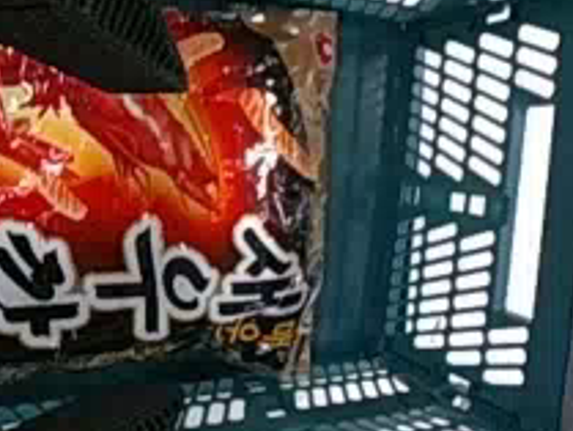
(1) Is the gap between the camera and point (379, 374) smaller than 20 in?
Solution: yes
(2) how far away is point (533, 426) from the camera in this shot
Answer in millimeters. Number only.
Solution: 222
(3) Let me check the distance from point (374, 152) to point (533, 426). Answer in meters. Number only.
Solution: 0.165
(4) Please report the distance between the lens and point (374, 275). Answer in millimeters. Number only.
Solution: 329
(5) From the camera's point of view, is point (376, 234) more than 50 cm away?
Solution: no
